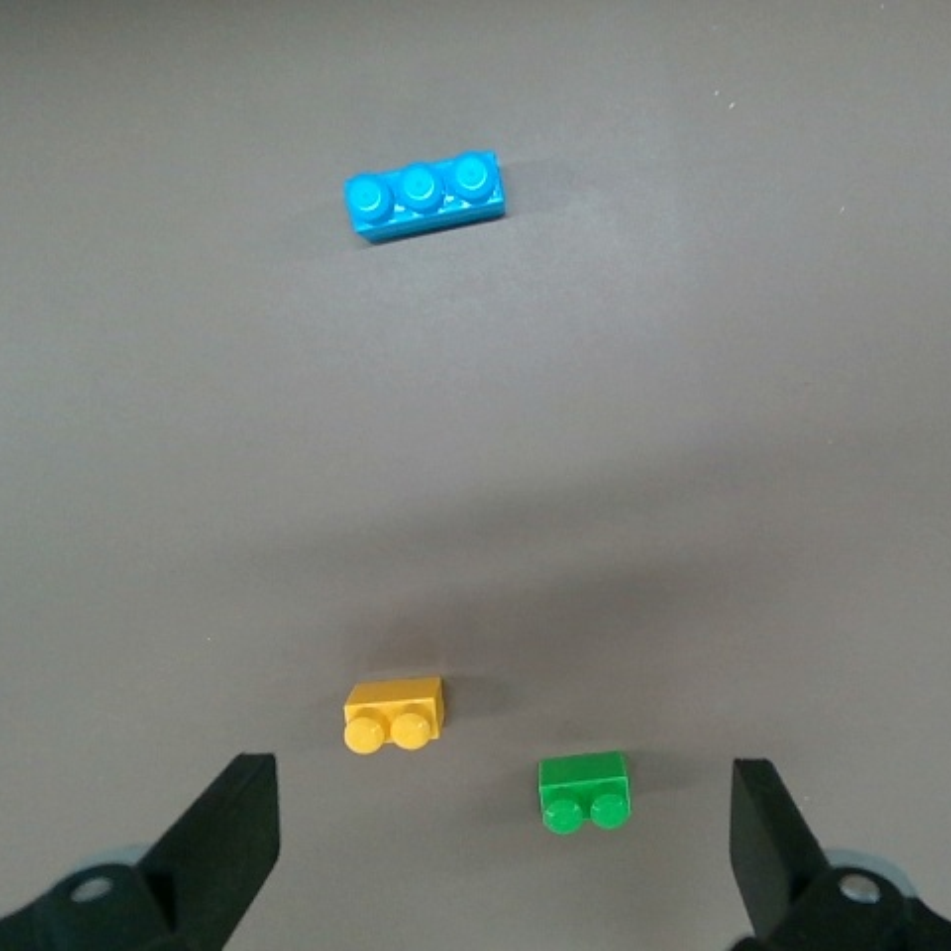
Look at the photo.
Operator: Can you estimate how wide the green brick actually is?
(A) 13 cm
(B) 6 cm
Robot: (B)
Operator: how wide would u say the yellow block is
(A) 24 cm
(B) 13 cm
(C) 7 cm
Robot: (C)
